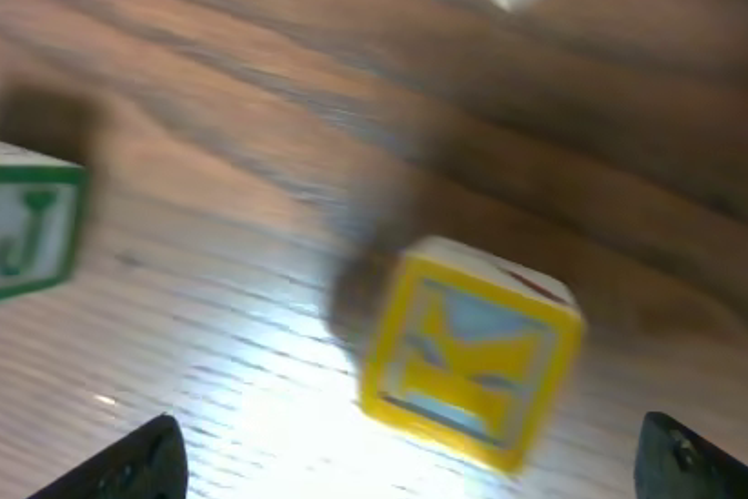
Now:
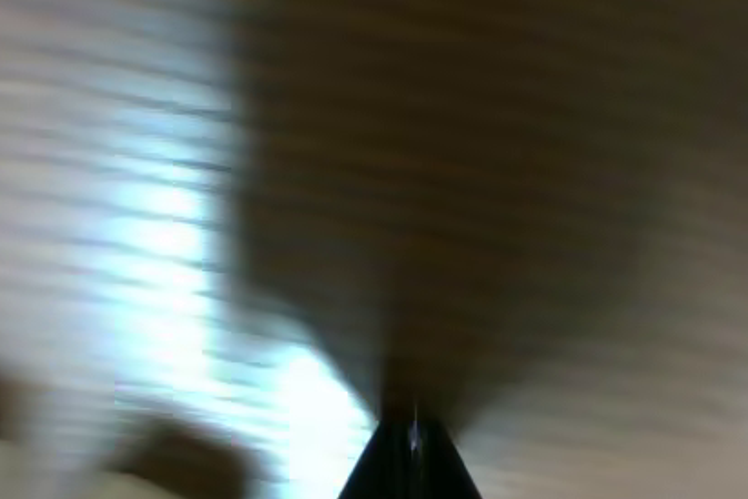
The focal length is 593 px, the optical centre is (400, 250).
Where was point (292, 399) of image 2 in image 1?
out of view
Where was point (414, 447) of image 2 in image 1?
on the gripper
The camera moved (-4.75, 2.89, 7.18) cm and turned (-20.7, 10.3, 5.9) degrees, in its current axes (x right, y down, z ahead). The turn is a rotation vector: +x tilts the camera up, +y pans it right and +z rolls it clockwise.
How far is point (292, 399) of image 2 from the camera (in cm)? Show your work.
Match in image 1: out of view, so can't triangulate
Estimated depth ≈ 9.2 cm
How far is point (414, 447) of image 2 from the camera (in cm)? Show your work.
Match in image 1: it moves with the camera, so can't triangulate
Estimated depth ≈ 9.3 cm
